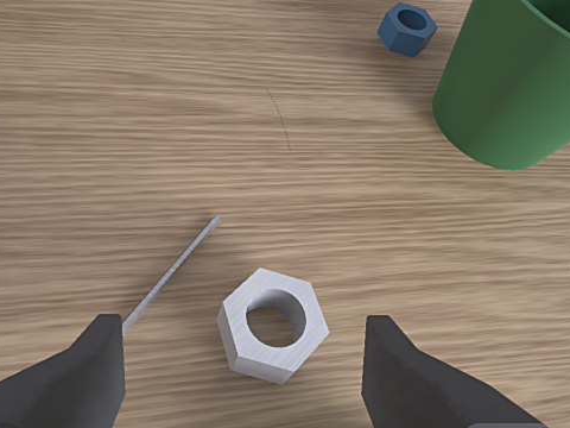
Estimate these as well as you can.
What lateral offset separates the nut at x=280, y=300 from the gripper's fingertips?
1.3 cm to the right
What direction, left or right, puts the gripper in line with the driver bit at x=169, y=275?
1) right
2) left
2
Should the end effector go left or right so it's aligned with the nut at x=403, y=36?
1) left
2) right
2
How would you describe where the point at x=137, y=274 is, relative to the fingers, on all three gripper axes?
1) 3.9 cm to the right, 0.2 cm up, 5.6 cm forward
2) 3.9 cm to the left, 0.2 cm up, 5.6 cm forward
2
